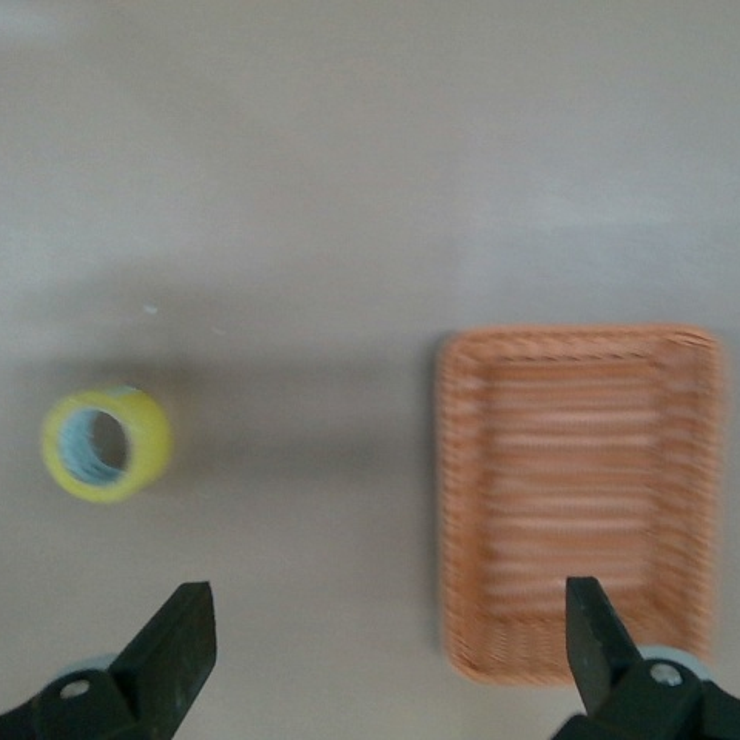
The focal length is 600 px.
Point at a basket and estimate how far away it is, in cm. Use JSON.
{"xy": [578, 432], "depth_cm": 58.2}
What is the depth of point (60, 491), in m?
0.634
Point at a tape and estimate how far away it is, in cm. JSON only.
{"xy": [107, 446], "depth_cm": 61.1}
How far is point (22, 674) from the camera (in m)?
0.666
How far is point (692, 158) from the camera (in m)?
0.544
